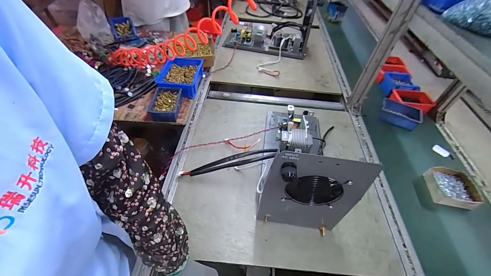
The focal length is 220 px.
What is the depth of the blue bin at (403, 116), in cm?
91.2
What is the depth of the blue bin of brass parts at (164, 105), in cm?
81.6
